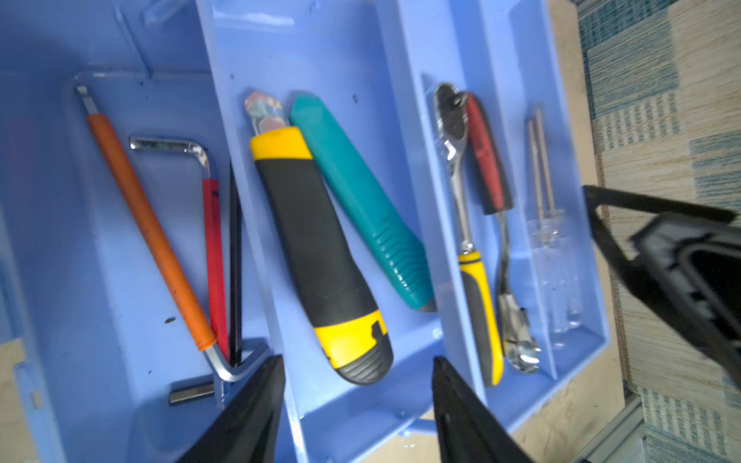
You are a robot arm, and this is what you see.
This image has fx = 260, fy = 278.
Q: Can you tell me if the red-sleeved key @ column 212, row 257 is right or left of the teal knife @ column 361, row 201 in this shot?
A) left
B) right
A: A
Q: In the wrist camera image, does the orange-sleeved key @ column 148, row 225 need to be moved right or left to be at the yellow-and-black knife @ column 320, row 257?
A) left
B) right
A: B
Q: To end up at the black key @ column 235, row 261, does the yellow-and-black knife @ column 320, row 257 have to move farther from the camera or closer to it?
A) closer
B) farther
A: B
Q: Looking at this photo, which direction (right or left) should the gripper shift to avoid the black key @ column 235, row 261?
A) left
B) right
A: B
